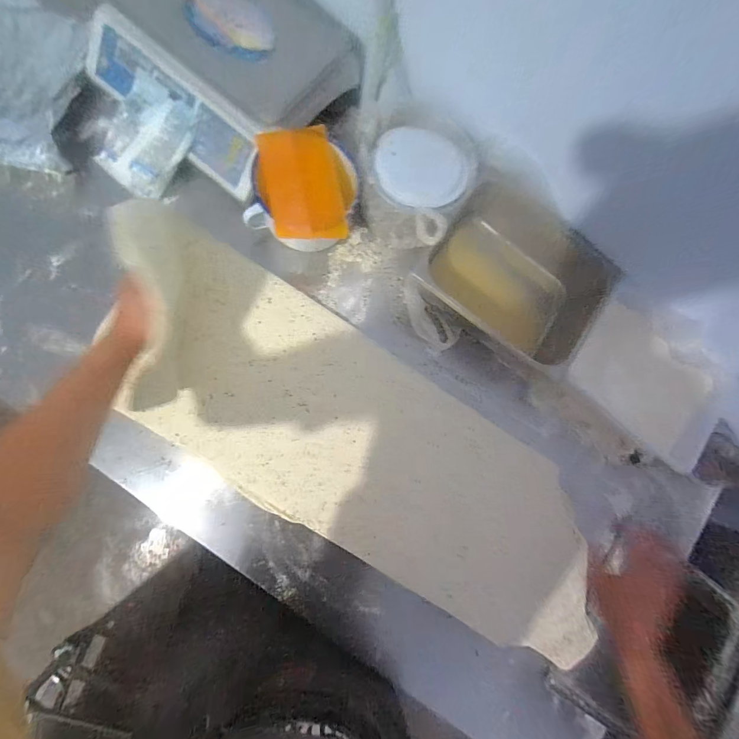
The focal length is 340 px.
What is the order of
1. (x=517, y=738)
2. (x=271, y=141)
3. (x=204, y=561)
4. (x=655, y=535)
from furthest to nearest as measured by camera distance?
(x=655, y=535)
(x=517, y=738)
(x=204, y=561)
(x=271, y=141)

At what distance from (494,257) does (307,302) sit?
16.38 inches

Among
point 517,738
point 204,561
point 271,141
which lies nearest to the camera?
point 271,141

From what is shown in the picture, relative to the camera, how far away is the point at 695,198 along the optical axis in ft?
2.072

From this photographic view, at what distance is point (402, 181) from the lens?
0.584 m

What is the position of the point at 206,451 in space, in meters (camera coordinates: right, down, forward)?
(-0.273, 0.137, 0.578)

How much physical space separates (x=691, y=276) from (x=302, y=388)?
0.799 m

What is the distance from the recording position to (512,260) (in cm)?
72.9

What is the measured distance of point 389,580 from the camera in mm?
606

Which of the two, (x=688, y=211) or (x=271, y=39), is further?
(x=688, y=211)

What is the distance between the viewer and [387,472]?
24.33 inches

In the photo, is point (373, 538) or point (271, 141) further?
point (373, 538)

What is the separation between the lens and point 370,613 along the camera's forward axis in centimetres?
61.0

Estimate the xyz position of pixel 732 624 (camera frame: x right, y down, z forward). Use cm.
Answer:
(76.4, 53.7, 72.6)

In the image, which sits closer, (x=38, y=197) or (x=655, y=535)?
(x=38, y=197)

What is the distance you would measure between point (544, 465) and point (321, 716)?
56.4 centimetres

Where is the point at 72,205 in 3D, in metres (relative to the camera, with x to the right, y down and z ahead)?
(-0.514, -0.284, 0.597)

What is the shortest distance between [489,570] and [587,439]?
1.075ft

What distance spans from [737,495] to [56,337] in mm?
1398

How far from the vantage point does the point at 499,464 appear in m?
0.659

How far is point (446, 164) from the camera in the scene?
1.958 feet

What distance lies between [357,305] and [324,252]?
117 millimetres

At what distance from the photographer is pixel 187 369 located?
1.875 feet
